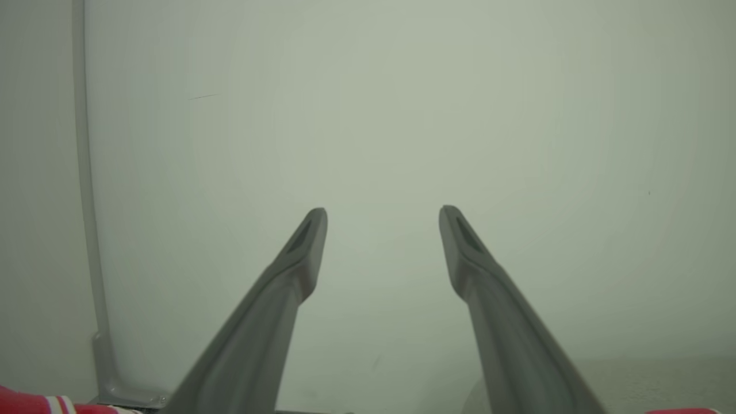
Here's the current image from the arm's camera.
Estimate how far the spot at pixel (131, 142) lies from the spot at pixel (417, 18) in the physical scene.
Around 784 millimetres

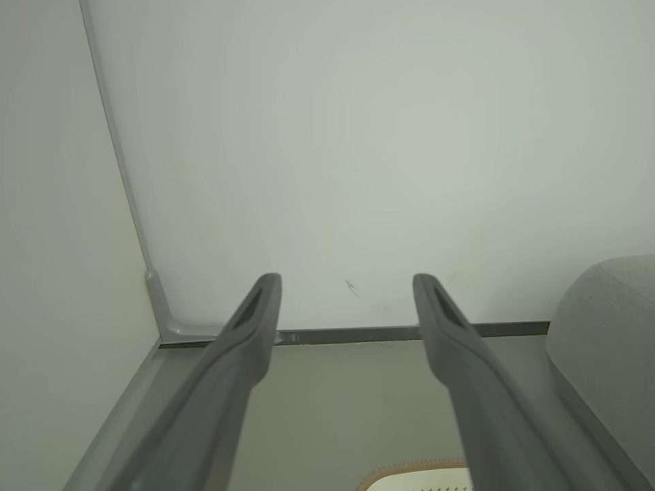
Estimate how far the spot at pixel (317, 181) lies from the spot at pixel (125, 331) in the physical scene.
Around 543 millimetres

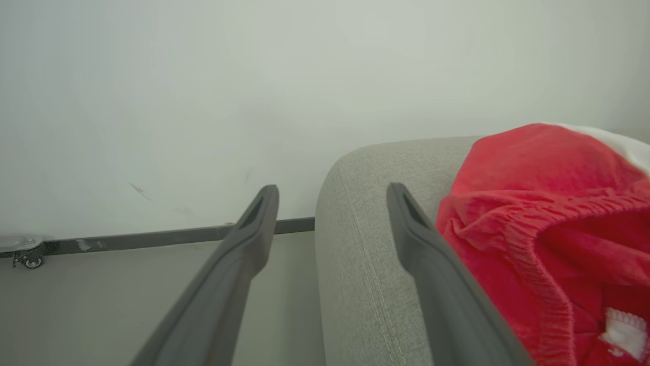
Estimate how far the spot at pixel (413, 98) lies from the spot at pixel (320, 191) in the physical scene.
Around 357 millimetres

